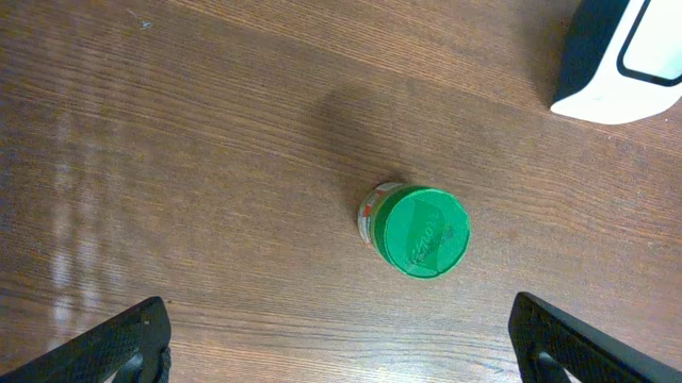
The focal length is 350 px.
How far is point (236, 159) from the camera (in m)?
0.298
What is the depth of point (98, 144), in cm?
27.8
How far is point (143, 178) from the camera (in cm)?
28.6
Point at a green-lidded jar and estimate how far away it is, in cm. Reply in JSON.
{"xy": [421, 229], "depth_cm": 24.3}
